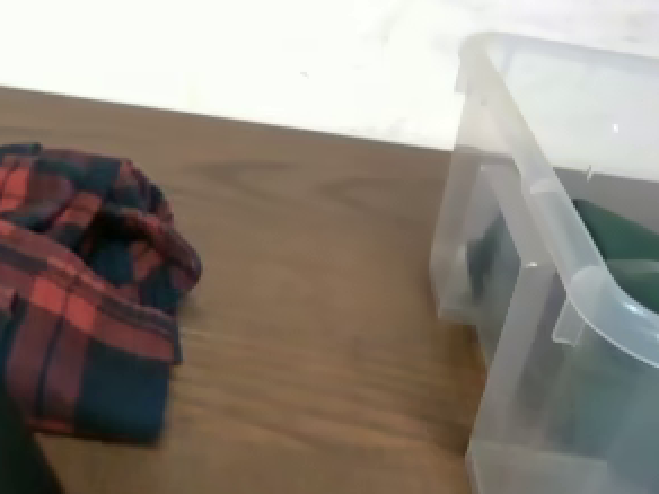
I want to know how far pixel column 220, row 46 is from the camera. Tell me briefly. It's roughly 23.1 inches from the lens.
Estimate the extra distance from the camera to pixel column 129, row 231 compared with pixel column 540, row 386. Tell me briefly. Roughly 3.7 inches farther from the camera.
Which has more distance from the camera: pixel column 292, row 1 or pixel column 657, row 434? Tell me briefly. The farther one is pixel column 292, row 1.
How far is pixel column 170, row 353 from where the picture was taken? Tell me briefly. Looks like 12.5 inches.
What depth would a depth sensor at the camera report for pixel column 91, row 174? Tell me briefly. Pixel column 91, row 174 sits about 14.3 inches away.
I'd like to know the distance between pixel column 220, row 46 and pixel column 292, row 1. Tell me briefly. Estimated: 2.6 inches.
